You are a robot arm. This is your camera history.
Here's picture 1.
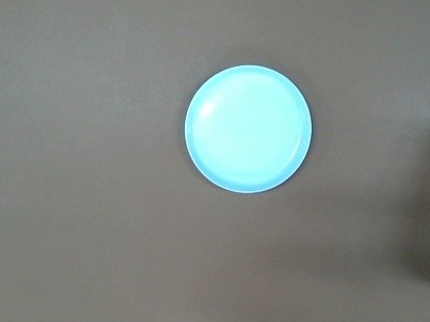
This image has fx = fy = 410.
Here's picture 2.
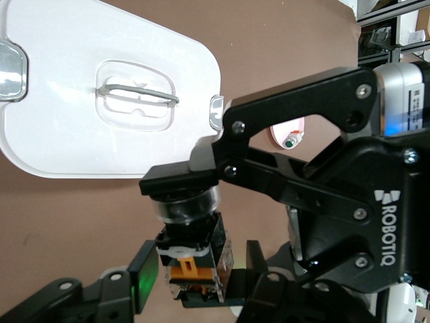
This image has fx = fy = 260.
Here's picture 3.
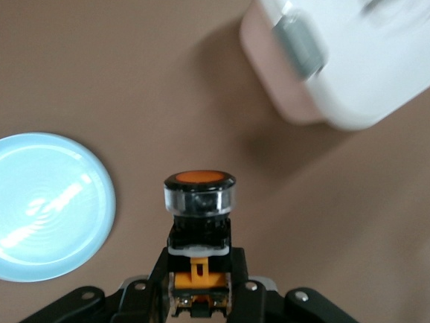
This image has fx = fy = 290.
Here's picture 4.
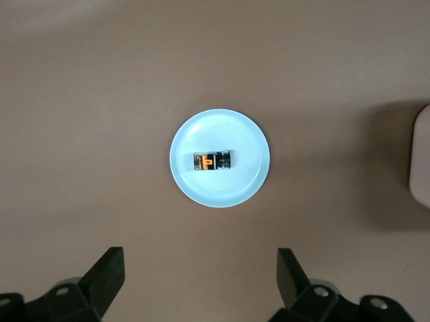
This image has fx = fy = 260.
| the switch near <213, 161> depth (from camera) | 18.5 inches |
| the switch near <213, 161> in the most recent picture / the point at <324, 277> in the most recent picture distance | 13.5 inches |
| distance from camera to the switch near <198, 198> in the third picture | 4.7 inches |
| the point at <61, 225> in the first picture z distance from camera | 25.6 inches |
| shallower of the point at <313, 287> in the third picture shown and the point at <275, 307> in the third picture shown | The point at <275, 307> in the third picture shown |
